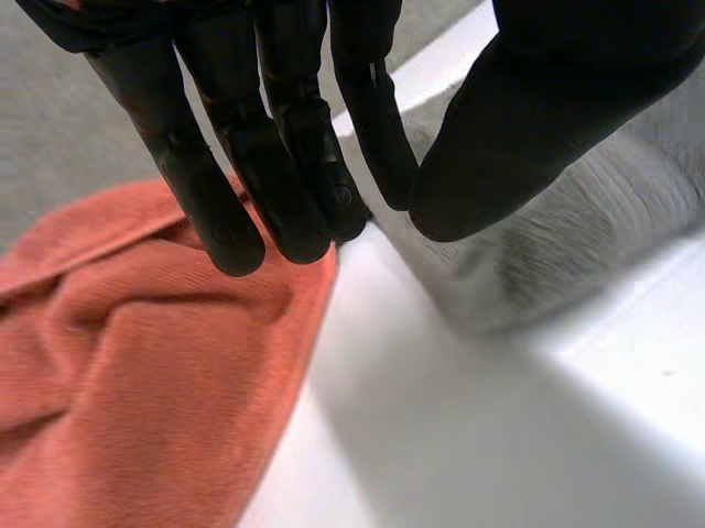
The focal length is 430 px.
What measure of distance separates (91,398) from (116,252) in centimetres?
9.4

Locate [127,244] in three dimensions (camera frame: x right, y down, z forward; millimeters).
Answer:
(-132, -13, 251)

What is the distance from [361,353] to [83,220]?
0.624 ft

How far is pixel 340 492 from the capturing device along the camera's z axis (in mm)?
177

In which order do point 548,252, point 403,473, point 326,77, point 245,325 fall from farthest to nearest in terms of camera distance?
point 326,77
point 245,325
point 548,252
point 403,473

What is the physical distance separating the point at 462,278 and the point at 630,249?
0.08 metres

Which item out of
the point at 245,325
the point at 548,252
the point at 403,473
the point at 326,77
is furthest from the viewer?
the point at 326,77

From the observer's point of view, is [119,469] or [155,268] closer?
[119,469]

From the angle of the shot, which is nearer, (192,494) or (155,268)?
(192,494)

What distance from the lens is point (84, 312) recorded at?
21.6cm

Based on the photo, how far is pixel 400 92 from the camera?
540 mm

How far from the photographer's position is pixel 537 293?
19.5cm

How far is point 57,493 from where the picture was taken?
175 mm

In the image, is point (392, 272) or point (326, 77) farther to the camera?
point (326, 77)

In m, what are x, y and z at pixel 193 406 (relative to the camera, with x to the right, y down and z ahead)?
(-0.077, 0.067, 0.208)

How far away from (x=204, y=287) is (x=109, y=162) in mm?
414

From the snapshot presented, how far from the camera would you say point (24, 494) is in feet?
0.62

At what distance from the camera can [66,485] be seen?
6.81 inches

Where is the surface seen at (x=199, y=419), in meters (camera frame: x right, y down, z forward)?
(-0.073, 0.073, 0.206)

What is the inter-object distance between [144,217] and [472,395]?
0.21 m

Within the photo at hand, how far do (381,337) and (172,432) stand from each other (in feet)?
0.36

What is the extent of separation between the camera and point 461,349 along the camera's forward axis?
0.643 ft

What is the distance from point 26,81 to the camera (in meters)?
0.50
